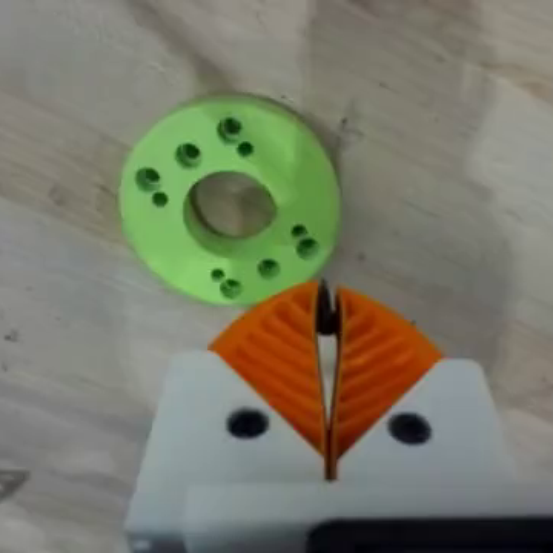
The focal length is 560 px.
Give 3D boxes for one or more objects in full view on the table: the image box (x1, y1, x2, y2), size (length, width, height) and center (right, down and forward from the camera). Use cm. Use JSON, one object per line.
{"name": "green plastic disc", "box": [120, 97, 339, 304], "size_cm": [8.5, 8.3, 2.1], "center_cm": [-1.8, -3.2, 23.3]}

